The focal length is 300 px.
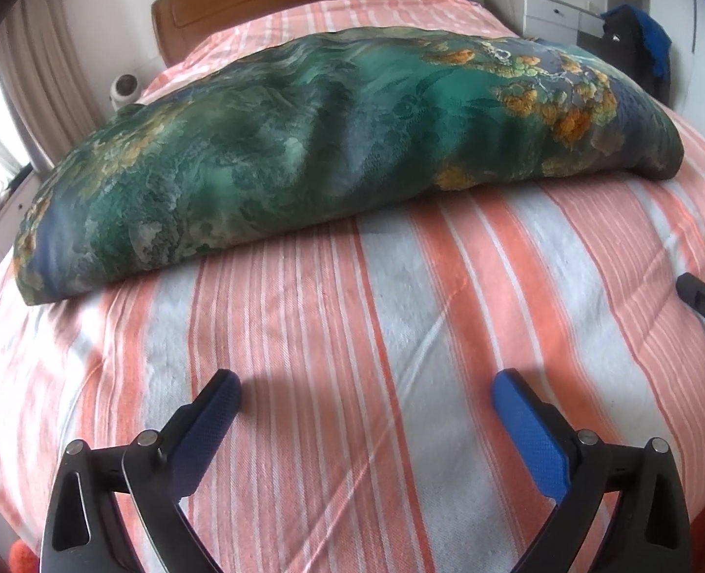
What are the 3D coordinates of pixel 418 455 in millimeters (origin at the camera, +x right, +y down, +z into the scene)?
(24, 61, 95)

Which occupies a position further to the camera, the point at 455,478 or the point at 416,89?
the point at 416,89

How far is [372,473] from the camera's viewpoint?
94mm

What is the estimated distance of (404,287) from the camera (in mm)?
132

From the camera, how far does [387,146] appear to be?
0.441 ft

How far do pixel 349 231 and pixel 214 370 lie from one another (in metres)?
0.095

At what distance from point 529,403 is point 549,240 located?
0.299 feet

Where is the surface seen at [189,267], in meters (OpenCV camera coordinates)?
(-0.097, -0.011, 0.160)

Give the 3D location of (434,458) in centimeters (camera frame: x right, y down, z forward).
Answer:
(2.9, 6.3, 9.4)

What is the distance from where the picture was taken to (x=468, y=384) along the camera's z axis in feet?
0.351

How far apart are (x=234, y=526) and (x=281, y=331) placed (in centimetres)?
8.9

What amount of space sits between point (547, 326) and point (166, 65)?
2.128 m

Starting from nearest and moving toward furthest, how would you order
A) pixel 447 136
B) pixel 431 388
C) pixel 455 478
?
1. pixel 455 478
2. pixel 431 388
3. pixel 447 136

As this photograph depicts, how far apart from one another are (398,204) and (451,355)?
0.087 metres

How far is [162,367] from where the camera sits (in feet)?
0.406

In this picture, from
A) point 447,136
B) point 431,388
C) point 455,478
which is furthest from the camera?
point 447,136

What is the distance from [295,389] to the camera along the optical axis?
0.115 metres

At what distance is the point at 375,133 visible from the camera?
134mm

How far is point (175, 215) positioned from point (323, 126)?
0.301 ft

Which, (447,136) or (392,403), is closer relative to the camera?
(392,403)

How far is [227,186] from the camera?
137mm

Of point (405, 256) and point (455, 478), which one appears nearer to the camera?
point (455, 478)

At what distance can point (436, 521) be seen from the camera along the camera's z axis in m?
0.079
